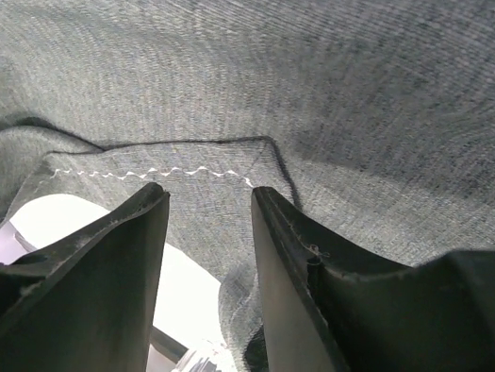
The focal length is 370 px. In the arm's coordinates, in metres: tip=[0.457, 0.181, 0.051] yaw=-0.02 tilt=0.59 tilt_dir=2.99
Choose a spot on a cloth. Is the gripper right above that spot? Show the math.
Cloth: pixel (245, 60)
Spot straight below the gripper: (249, 140)
Gap right in the picture ~ -0.005 m
Gap up in the picture ~ 0.042 m
Picture right, in the arm's axes = (cos(yaw), sin(yaw)) = (cos(-0.02), sin(-0.02)) = (1.000, -0.020)
Picture up, in the arm's axes = (-sin(yaw), cos(yaw)) = (0.020, 1.000)
Move = gap right * picture right + gap up * picture up = -0.005 * (1.000, -0.020) + 0.042 * (0.020, 1.000) = (-0.004, 0.042) m
Goal = tip + move = (0.457, 0.181) + (-0.004, 0.042) = (0.453, 0.223) m
Length of the move = sqrt((-0.004)**2 + 0.042**2) = 0.042 m
Lined up (within 0.02 m)? 0.042 >= 0.02, so no
